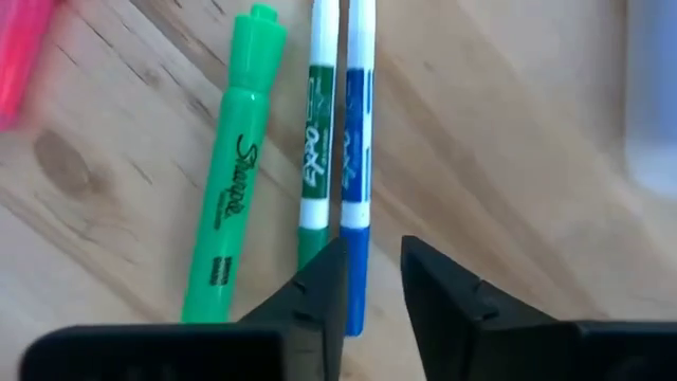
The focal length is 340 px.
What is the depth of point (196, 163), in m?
0.134
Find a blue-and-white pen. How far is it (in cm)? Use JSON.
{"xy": [357, 159], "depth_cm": 12.6}
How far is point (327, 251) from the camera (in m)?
0.091
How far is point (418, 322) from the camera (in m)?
0.086
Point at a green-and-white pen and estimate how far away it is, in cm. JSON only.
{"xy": [317, 127], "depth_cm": 12.4}
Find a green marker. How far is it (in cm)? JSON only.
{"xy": [227, 189], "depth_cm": 12.1}
